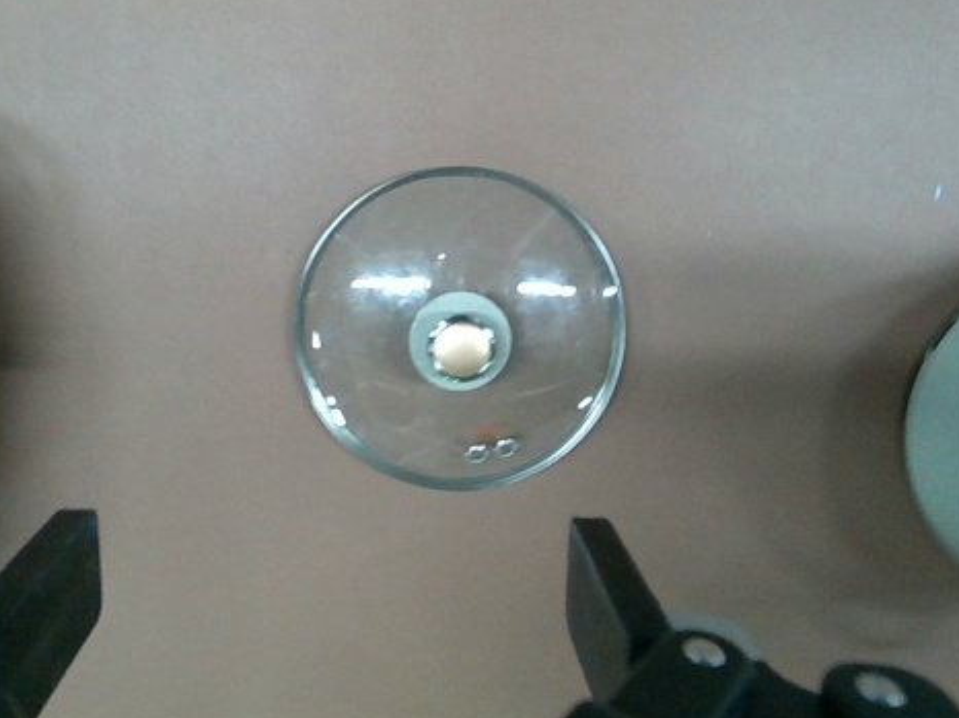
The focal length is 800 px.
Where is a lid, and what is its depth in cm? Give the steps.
Position in the image: (464, 301)
Edge pixels: (297, 328), (624, 328)
Span in pixels = 624 - 297 = 327 px
Real span: about 24.1 cm
Distance = focal length * real span / span in pixels = 800 * 24.1 / 327 = 59.0 cm
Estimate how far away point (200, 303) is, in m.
0.60
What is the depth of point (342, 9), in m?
0.57
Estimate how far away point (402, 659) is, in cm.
62.1
